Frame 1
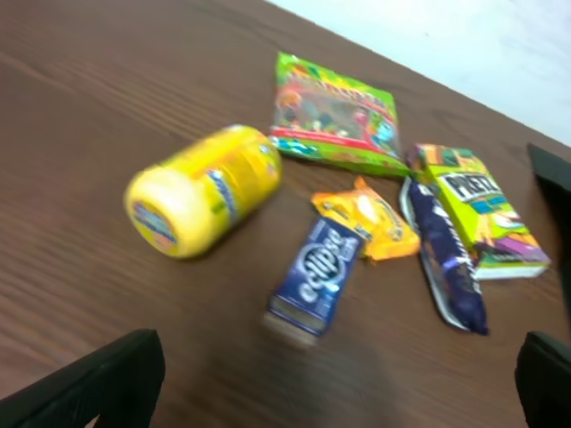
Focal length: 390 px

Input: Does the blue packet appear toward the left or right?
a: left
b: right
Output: b: right
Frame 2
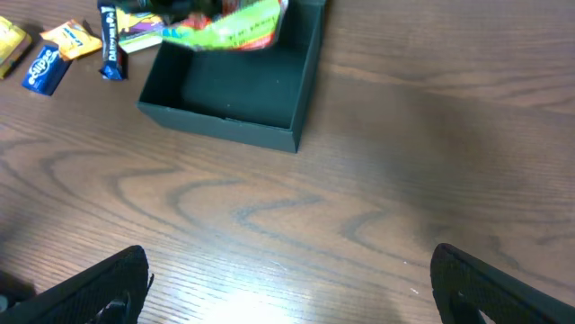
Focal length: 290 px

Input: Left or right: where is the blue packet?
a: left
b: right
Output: a: left
